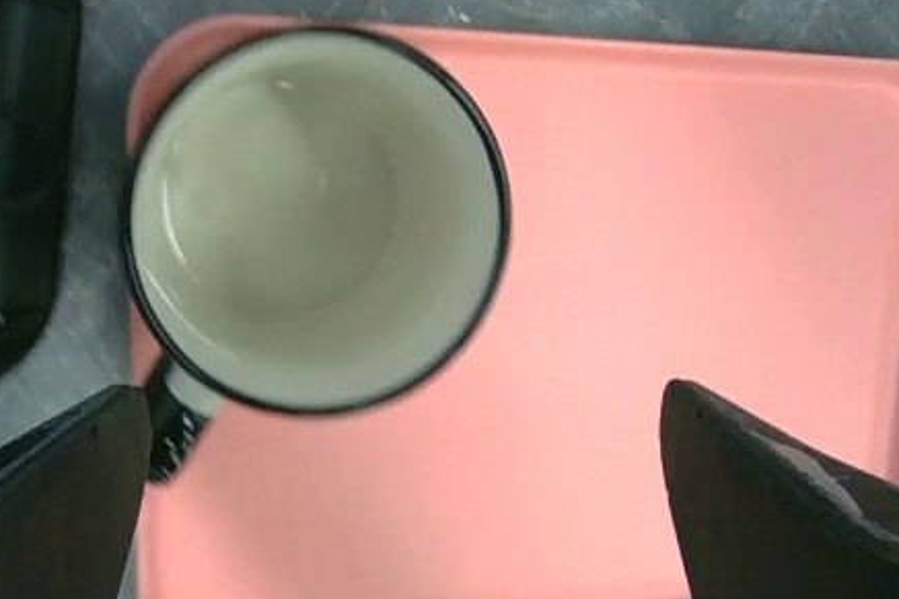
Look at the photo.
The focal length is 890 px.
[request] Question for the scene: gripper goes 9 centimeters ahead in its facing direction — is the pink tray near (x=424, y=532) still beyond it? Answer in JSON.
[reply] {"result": false}
